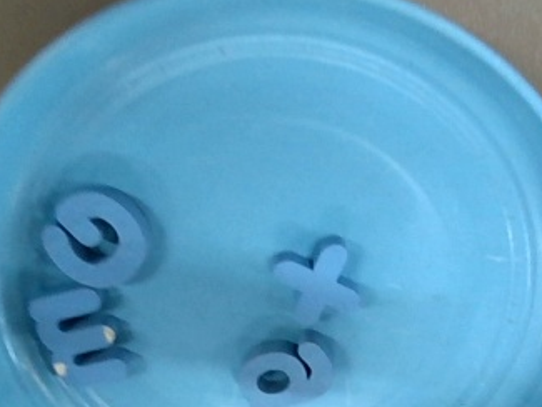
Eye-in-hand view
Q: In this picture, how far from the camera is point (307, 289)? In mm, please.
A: Maybe 207 mm.
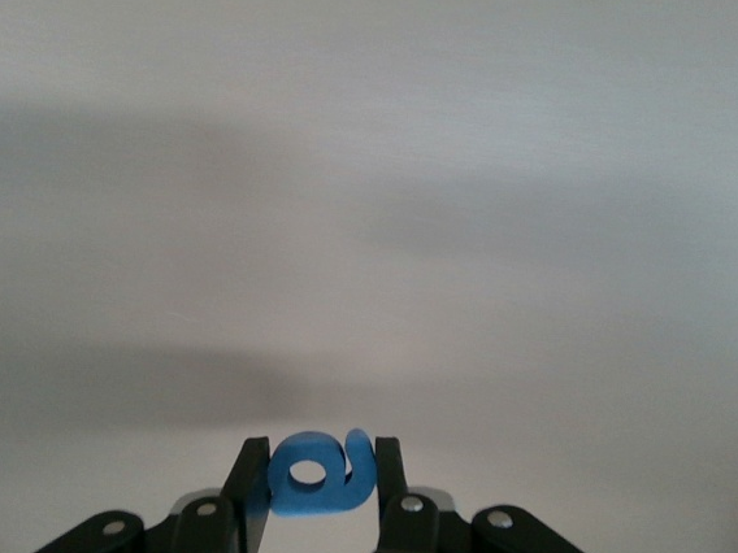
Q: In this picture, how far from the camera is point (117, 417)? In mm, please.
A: Maybe 196 mm.
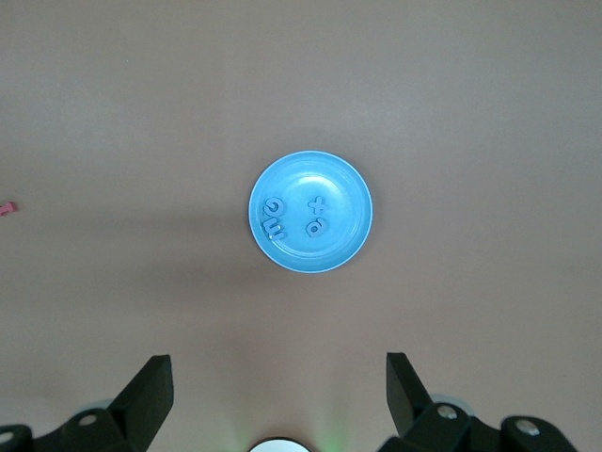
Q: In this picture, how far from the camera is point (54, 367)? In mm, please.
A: Maybe 669 mm.
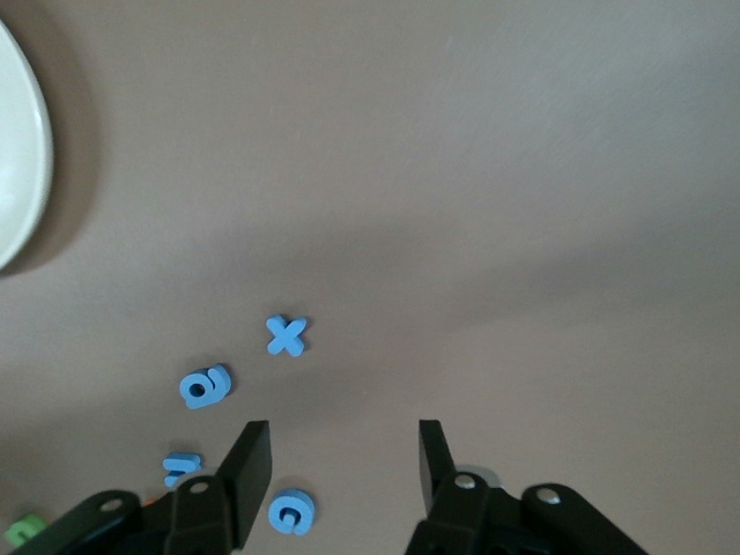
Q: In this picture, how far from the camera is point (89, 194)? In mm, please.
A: Maybe 282 mm.
